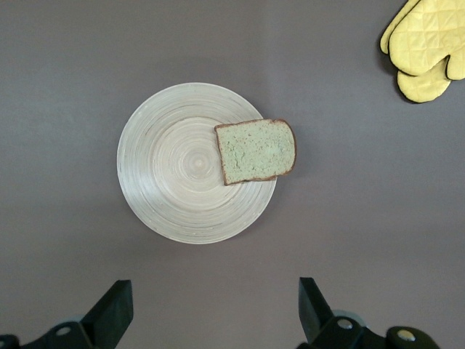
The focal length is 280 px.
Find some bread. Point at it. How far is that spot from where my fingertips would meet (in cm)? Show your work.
Where the fingertips would meet: pixel (217, 284), depth ≈ 16.4 cm
Bread: pixel (256, 150), depth ≈ 51.5 cm
Ahead = object depth − fingertip depth = 51.5 − 16.4 = 35.1 cm
Right of the fingertips ≈ 4.9 cm
Down from the fingertips ≈ -11.1 cm
Straight-line distance = √(ahead² + right² + down²) = √(35.1² + 4.9² + (-11.1)²) = 37.1 cm
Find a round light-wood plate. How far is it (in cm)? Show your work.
Position in the image: (171, 171)
Opposite edges: (176, 85), (211, 243)
Span in pixels = √((211 − 176)² + (243 − 85)²) = 162 px
Physical span ≈ 30.7 cm
Depth = focal length × physical span ÷ span in pixels = 280 × 30.7 ÷ 162 = 53.1 cm
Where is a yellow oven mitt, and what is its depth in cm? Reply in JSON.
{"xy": [425, 43], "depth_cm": 51.5}
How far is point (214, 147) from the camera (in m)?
0.56
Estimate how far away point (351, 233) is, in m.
0.58
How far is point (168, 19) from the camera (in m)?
0.54
